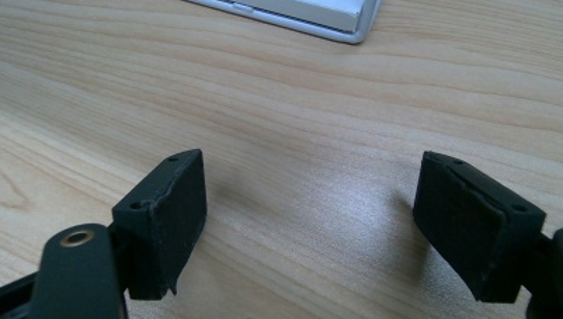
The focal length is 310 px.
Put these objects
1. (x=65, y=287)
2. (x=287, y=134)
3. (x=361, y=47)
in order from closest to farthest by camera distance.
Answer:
1. (x=65, y=287)
2. (x=287, y=134)
3. (x=361, y=47)

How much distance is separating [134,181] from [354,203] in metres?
0.078

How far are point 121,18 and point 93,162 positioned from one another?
0.080 meters

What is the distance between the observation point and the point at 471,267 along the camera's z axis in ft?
0.222

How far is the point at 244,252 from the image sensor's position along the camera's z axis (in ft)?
0.319

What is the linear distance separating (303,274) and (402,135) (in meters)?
0.065

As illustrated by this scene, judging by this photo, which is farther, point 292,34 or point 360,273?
point 292,34

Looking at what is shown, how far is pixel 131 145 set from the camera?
0.117m

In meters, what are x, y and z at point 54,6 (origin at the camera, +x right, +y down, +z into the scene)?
(-0.116, -0.078, 0.156)

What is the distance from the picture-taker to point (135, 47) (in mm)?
142

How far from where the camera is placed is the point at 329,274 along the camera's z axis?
0.094 meters

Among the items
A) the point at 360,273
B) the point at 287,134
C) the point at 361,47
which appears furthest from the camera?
the point at 361,47

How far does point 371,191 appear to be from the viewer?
0.351 ft

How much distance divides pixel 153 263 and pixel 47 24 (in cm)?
15.1

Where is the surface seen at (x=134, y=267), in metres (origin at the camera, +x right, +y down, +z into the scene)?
(-0.031, 0.023, 0.064)

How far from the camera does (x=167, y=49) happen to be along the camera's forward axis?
141 millimetres

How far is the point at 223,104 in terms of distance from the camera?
0.125 m

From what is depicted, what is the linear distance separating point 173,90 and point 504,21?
163 mm

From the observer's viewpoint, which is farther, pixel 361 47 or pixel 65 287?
pixel 361 47

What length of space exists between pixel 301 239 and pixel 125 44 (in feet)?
0.395

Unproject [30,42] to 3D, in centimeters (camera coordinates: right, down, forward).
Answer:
(-11.8, -5.5, 14.4)

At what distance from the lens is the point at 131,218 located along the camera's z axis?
0.061 m
